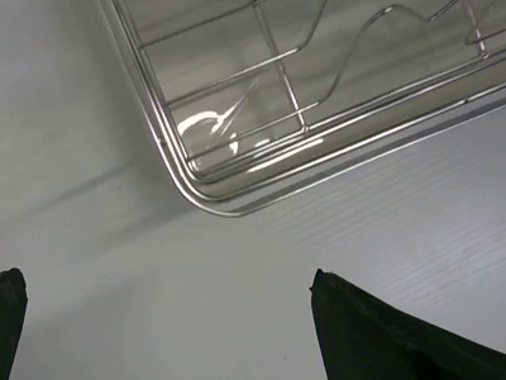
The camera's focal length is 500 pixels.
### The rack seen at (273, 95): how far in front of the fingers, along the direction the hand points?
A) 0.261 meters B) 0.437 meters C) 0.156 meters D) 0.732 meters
C

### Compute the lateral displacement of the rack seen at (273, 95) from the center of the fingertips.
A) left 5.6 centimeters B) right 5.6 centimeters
B

